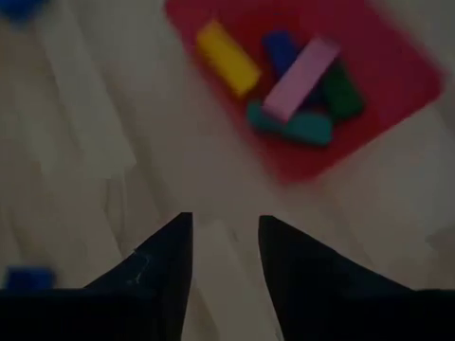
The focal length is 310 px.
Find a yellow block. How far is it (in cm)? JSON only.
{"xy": [236, 67], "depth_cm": 27.5}
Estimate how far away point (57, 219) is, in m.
0.29
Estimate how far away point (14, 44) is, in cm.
34.5
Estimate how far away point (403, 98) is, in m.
0.22
